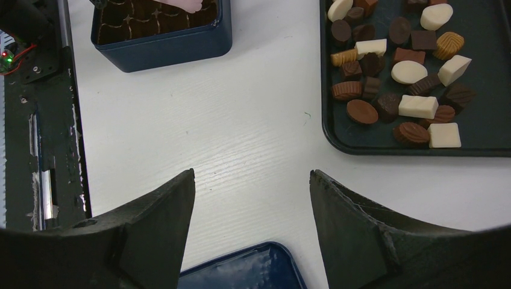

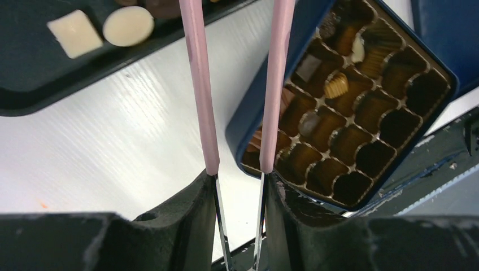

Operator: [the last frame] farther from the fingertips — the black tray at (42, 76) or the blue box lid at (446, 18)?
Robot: The blue box lid
